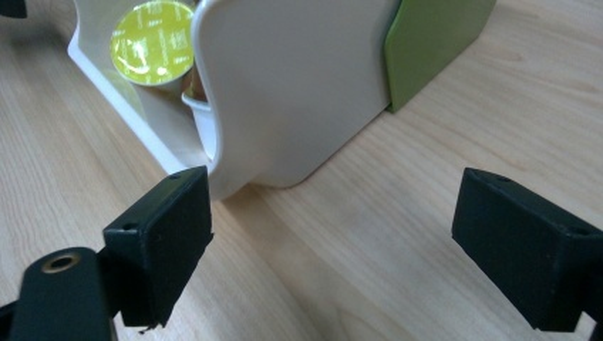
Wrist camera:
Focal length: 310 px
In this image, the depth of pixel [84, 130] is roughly 0.206 m.
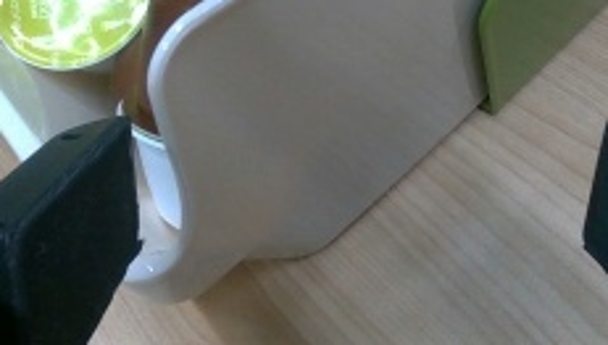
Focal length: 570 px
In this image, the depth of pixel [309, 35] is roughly 0.097 m.
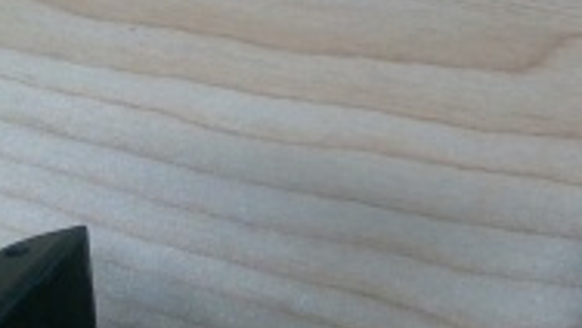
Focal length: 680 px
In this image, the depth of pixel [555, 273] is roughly 0.107 m.
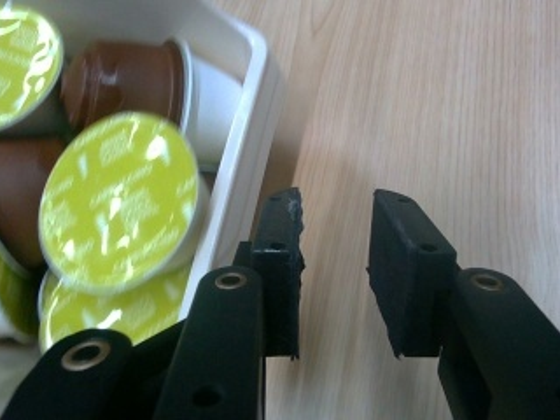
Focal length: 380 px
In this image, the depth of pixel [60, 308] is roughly 0.135 m.
